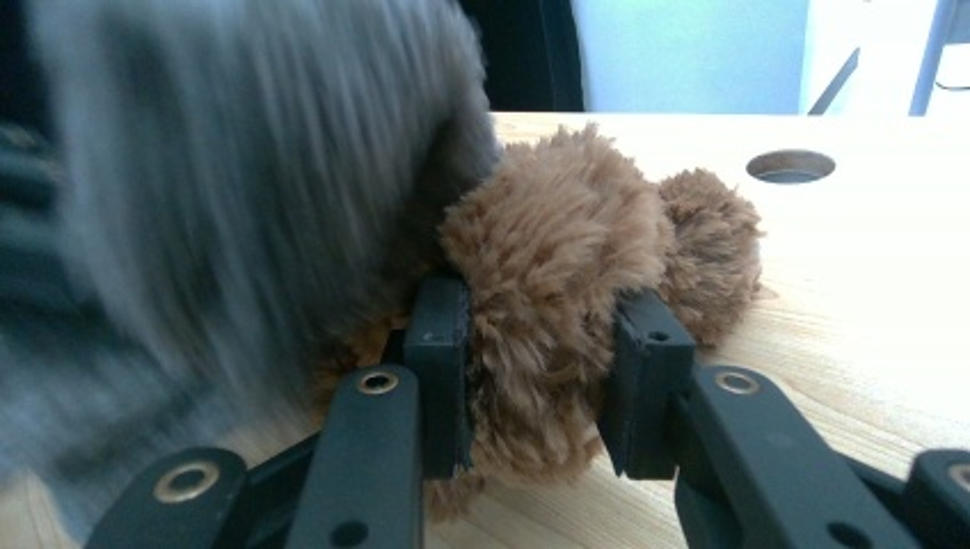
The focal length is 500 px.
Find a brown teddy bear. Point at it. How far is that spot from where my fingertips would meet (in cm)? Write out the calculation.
Where the fingertips would meet: pixel (523, 303), depth ≈ 11.2 cm
Brown teddy bear: pixel (568, 234), depth ≈ 9.1 cm
Ahead = object depth - fingertip depth = 9.1 - 11.2 = -2.1 cm
Right of the fingertips ≈ 0.7 cm
Down from the fingertips ≈ -1.4 cm
Total distance = sqrt(ahead^2 + right^2 + down^2) = sqrt((-2.1)^2 + 0.7^2 + (-1.4)^2) = 2.6 cm
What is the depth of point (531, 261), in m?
0.09
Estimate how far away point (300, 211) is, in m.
0.10
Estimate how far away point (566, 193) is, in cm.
9.7
